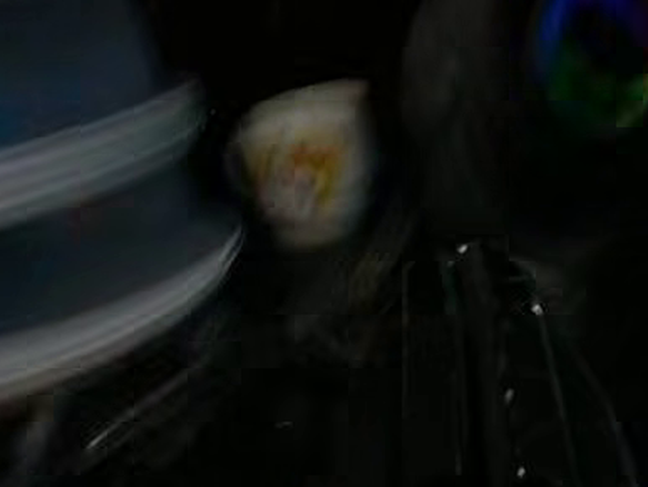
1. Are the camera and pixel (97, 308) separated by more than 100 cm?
No
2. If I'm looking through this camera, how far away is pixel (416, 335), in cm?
Approx. 8.5 cm
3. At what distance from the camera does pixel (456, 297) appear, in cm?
Approx. 9.1 cm
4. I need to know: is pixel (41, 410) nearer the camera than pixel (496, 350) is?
No
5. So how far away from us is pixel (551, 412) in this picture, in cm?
Approx. 7.1 cm
